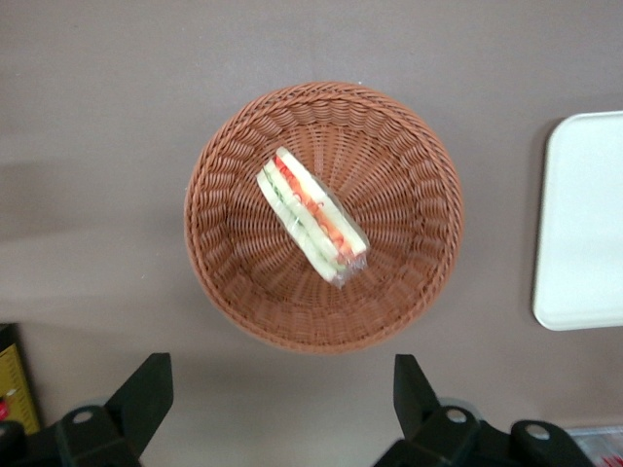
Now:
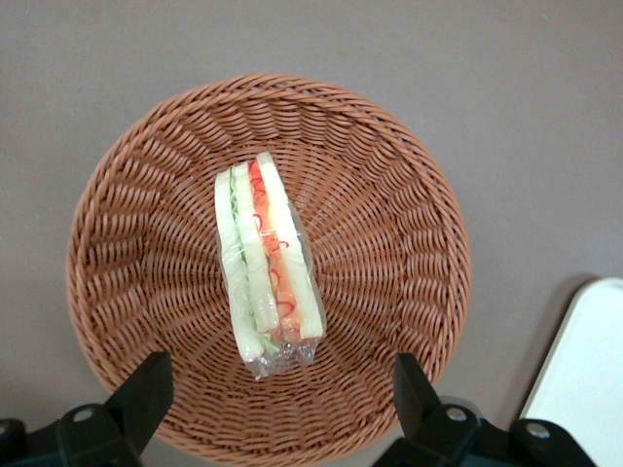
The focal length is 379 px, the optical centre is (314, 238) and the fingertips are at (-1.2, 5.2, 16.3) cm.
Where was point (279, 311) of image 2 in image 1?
[335, 245]
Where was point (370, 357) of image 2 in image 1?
[411, 249]
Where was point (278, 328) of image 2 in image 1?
[339, 255]
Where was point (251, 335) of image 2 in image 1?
[326, 265]
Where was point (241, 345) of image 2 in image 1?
[323, 273]
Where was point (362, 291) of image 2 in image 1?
[386, 208]
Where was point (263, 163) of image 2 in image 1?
[282, 156]
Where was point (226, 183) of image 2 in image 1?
[265, 179]
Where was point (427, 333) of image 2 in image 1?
[441, 217]
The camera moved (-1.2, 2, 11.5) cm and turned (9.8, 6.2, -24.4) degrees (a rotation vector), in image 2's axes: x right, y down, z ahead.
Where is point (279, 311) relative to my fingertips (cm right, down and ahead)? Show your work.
In image 1: (335, 245)
Lens distortion: small
Corrected for the turn = (335, 245) rotated by (-9.8, -6.2, 24.4) degrees = (276, 308)
Parallax in x = 276 − 279 = -3 px, too small to triangulate
Depth by eye ≈ 20.6 cm
Right of the camera = (x − centre x) × depth ÷ focal length = (279 − 314) × 20.6 ÷ 379 = -1.9 cm
Down from the camera = (y − centre y) × depth ÷ focal length = (311 − 238) × 20.6 ÷ 379 = 4.0 cm
Offset = (right, down, depth) − fingertips = (-1.9, 4.0, 20.6) − (-1.2, 5.2, 16.3) = (-0.7, -1.2, 4.3) cm
Would closing now pinch that exact spot? no
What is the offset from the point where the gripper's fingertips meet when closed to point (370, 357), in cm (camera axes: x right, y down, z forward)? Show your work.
In image 1: (411, 249)
Lens distortion: small
Corrected for the turn = (411, 249) rotated by (-9.8, -6.2, 24.4) degrees = (345, 343)
Parallax in x = 345 − 370 = -25 px
Pixels from centre = 345 − 314 = 31 px
Depth = (focal length × move right − pixels from centre × move ahead) ÷ parallax = (379 × (-1.2) − 31 × 11.5) ÷ (-25) = (-454.8 − 356.5) ÷ (-25) = -811.3 ÷ (-25) = 32.5 cm
Right of the camera = (x − centre x) × depth ÷ focal length = (370 − 314) × 32.5 ÷ 379 = 4.8 cm
Down from the camera = (y − centre y) × depth ÷ focal length = (357 − 238) × 32.5 ÷ 379 = 10.2 cm
Offset = (right, down, depth) − fingertips = (4.8, 10.2, 32.5) − (-1.2, 5.2, 16.3) = (6.0, 5.0, 16.2) cm
Would closing now pinch that exact spot? no
